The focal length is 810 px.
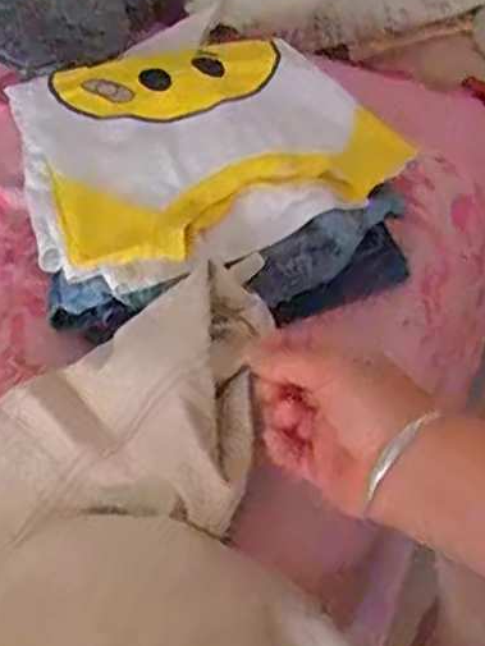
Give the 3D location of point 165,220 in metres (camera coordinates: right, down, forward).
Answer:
(-0.051, -0.069, 0.545)

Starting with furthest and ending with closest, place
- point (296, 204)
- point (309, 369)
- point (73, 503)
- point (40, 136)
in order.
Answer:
point (40, 136), point (296, 204), point (73, 503), point (309, 369)

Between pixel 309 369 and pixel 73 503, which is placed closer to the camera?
pixel 309 369

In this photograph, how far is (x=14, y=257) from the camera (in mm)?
666

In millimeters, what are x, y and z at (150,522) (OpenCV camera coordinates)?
(-49, 108, 477)

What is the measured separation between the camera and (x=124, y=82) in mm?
646

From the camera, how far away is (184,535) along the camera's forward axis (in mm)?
471

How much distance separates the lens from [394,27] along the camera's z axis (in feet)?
2.689

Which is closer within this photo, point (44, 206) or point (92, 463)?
point (92, 463)

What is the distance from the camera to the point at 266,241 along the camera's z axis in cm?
56.1

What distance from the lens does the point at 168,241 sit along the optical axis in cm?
53.2

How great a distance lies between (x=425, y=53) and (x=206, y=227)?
410 millimetres

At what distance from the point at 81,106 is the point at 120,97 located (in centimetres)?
3.1

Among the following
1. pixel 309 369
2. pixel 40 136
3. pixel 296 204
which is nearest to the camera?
pixel 309 369

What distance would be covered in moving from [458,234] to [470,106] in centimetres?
20.2

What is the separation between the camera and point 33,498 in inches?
19.29

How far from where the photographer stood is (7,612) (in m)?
0.465

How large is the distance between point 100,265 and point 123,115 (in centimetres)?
15.1

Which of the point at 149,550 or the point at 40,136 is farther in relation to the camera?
the point at 40,136

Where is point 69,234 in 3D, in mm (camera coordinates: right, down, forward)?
(-112, -59, 545)

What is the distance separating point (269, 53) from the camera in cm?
68.3

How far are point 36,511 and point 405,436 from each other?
0.217 metres

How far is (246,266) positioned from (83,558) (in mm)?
206
